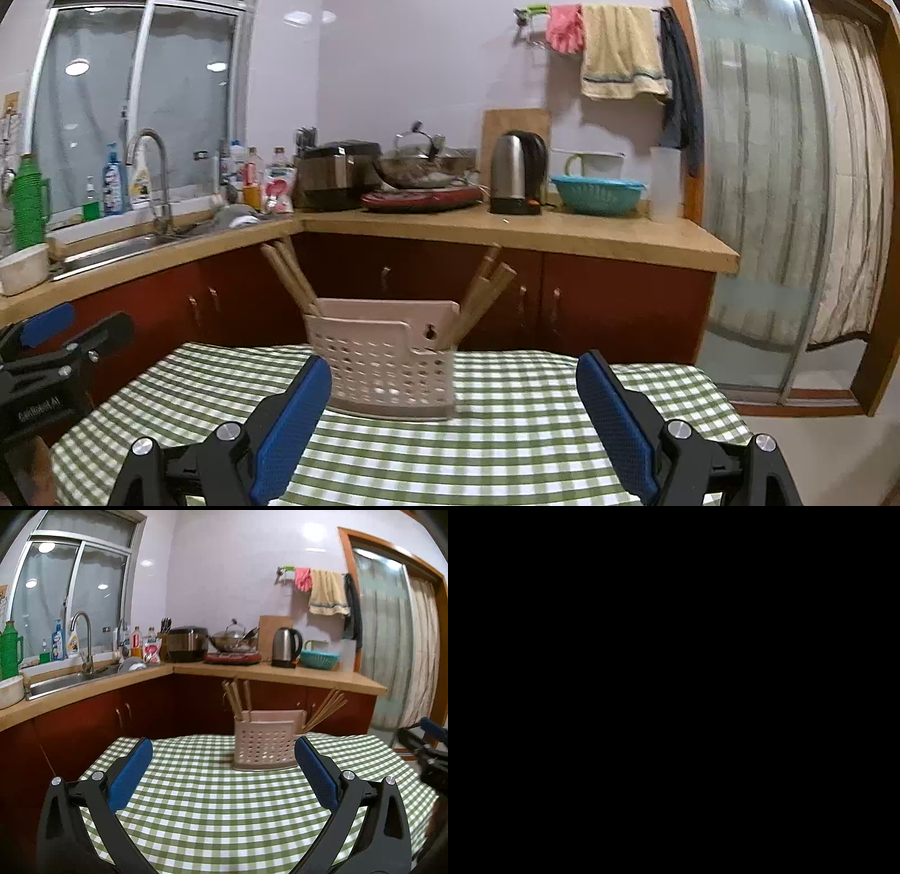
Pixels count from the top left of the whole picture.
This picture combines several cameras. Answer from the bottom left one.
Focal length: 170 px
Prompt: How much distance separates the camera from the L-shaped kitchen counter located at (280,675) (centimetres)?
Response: 72.4 centimetres.

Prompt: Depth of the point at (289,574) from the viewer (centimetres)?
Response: 101.9 centimetres.

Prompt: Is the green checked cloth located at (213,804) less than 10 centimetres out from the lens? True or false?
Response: False.

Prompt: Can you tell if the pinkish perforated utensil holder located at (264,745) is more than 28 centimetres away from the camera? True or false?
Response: True.

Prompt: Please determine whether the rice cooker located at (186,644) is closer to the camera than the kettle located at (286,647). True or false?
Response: False.

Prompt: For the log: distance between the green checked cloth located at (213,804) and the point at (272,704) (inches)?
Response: 22.4 inches.

